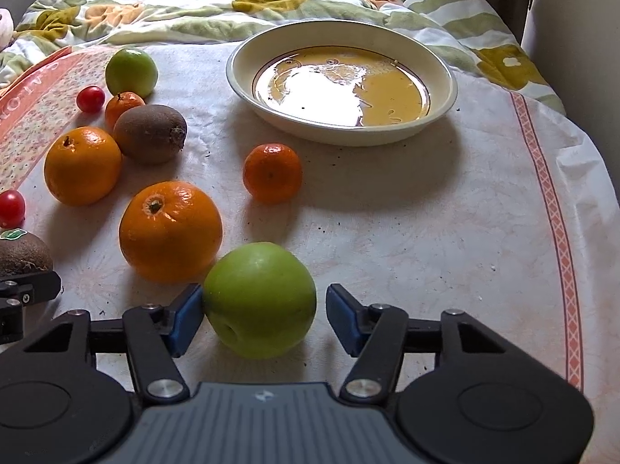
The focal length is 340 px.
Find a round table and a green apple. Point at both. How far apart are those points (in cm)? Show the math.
Round table: pixel (484, 227), depth ~ 19.1 cm
Green apple: pixel (260, 299), depth ~ 11.7 cm
Gap across the image ~ 15.2 cm
Depth gap = 19.1 - 11.7 = 7.4 cm
Total distance = sqrt(gap across the image**2 + depth gap**2) = sqrt(15.2**2 + 7.4**2) = 16.9 cm
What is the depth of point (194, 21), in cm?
80.9
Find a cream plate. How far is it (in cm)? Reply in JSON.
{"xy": [342, 80], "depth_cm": 28.9}
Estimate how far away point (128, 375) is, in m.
0.155
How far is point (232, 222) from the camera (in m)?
0.212
